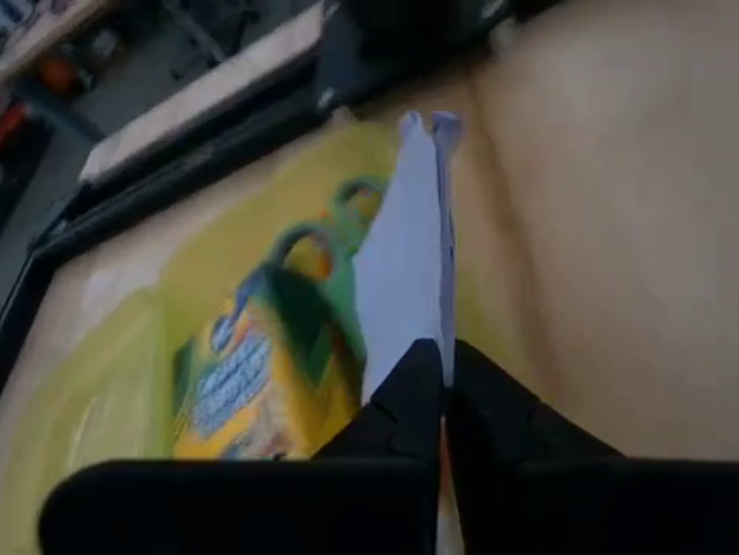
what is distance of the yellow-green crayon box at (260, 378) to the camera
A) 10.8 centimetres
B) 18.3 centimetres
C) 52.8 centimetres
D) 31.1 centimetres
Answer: B
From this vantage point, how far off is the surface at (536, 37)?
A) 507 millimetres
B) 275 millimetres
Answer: B
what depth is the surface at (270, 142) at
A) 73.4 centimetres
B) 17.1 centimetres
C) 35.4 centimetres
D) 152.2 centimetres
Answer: C
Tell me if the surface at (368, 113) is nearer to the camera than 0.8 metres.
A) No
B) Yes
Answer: B
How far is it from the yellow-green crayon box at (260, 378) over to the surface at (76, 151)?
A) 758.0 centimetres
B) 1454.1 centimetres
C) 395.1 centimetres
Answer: C
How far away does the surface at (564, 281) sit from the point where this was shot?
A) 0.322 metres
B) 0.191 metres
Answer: B
